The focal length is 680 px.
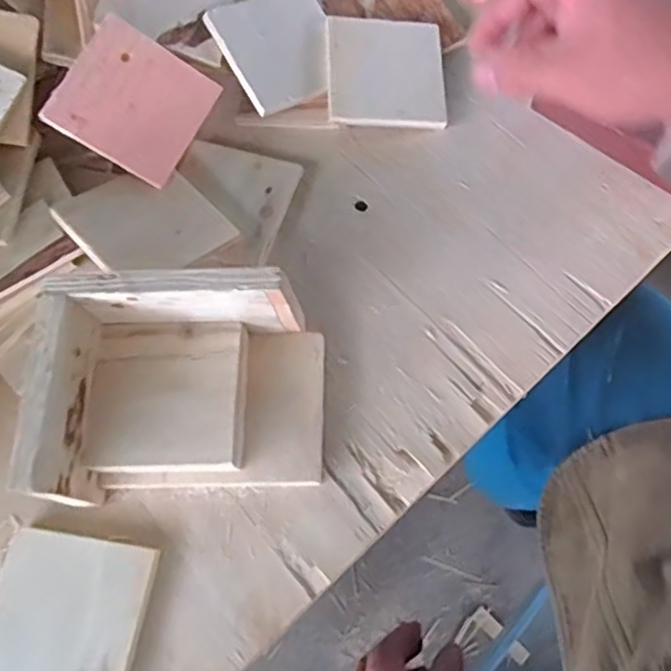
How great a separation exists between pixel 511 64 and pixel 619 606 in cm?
34.6

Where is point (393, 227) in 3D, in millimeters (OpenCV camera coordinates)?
(45, -84, 519)

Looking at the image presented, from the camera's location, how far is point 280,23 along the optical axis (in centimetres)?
53.5

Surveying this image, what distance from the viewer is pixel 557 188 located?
0.515 meters

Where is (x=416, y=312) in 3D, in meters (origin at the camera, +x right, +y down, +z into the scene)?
(0.060, -0.017, 0.495)

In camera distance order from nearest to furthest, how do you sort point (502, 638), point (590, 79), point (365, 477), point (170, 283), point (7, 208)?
point (590, 79), point (170, 283), point (365, 477), point (7, 208), point (502, 638)

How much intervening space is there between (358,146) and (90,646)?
15.47 inches

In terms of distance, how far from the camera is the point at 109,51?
1.629ft

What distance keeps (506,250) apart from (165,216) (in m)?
0.256

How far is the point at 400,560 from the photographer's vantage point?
1.040m

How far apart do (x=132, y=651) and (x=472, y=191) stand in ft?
1.281

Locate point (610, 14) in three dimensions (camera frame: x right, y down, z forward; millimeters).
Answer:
(128, -149, 300)

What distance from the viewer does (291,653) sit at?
1.019 m

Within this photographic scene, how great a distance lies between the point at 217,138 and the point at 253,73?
0.062 meters

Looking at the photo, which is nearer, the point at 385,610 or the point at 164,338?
the point at 164,338

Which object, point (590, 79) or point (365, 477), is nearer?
point (590, 79)

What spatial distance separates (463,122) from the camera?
21.05 inches

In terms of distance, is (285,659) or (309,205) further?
(285,659)

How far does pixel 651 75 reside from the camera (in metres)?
0.303

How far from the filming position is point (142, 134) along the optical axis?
509 mm

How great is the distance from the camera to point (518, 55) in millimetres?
341

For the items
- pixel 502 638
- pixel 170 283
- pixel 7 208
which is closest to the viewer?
pixel 170 283

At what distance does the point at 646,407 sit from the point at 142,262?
15.74 inches
